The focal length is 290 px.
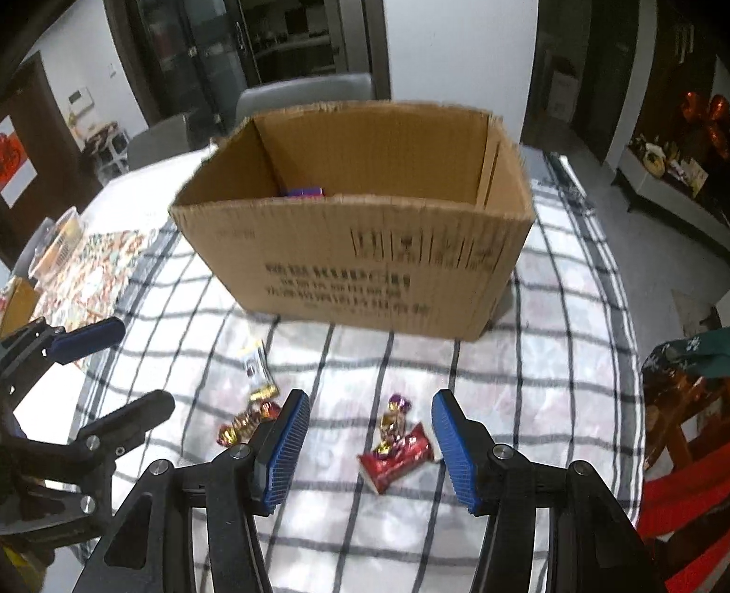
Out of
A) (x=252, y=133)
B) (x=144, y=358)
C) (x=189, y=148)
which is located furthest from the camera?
(x=189, y=148)

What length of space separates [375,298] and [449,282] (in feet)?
0.19

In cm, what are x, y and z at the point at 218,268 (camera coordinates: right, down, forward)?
(-12.0, -2.5, 21.7)

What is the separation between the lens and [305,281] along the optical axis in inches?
8.19

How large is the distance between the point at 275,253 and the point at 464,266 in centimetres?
11.9

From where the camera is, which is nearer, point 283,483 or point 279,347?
point 283,483

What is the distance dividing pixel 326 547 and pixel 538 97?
3584mm

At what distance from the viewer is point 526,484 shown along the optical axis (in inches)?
2.32

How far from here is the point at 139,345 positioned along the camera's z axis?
287mm

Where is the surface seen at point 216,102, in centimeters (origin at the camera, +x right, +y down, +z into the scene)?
(-88.3, -117.9, 127.5)

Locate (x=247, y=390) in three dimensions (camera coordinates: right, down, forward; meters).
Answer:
(-0.109, 0.085, 0.243)

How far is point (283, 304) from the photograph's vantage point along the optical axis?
0.25 meters

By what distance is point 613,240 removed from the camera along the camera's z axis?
1231 mm

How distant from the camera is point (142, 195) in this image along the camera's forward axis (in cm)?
54.4

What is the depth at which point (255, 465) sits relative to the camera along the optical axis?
0.07m

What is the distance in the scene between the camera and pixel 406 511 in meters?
0.17

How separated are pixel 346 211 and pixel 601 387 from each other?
27.6 centimetres

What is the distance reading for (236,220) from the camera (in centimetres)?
16.1

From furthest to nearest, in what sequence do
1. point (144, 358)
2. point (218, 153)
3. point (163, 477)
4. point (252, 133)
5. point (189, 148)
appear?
point (189, 148) → point (144, 358) → point (252, 133) → point (218, 153) → point (163, 477)

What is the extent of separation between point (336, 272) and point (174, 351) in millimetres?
231

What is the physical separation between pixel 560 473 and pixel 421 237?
12.4cm

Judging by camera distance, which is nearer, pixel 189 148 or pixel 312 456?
pixel 312 456

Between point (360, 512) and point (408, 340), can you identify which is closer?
point (360, 512)
